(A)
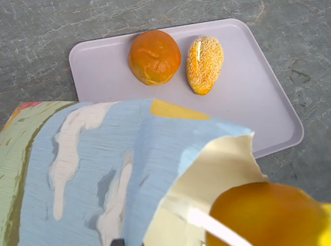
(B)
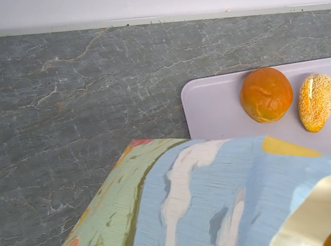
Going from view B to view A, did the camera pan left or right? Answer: right
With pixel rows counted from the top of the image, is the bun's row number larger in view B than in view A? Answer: yes
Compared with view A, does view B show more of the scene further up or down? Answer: up
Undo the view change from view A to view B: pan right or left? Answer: right
